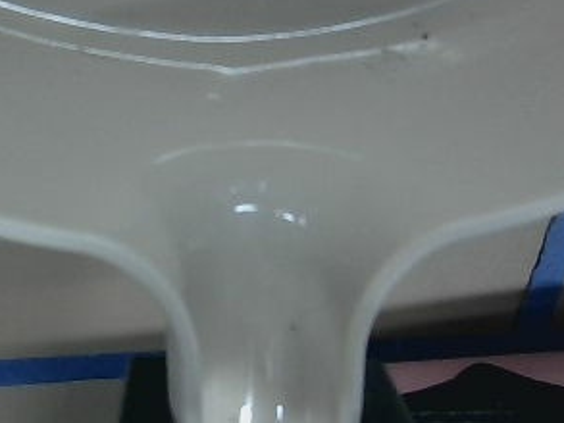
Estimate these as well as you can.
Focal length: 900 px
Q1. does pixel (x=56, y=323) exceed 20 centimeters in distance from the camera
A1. Yes

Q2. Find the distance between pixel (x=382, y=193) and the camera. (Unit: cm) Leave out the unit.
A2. 14

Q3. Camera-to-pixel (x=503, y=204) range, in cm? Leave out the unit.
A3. 14

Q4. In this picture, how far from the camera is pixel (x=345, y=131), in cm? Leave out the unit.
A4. 15

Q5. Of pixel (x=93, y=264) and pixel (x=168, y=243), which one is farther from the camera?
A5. pixel (x=93, y=264)

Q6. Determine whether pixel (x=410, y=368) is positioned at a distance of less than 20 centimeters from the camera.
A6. No

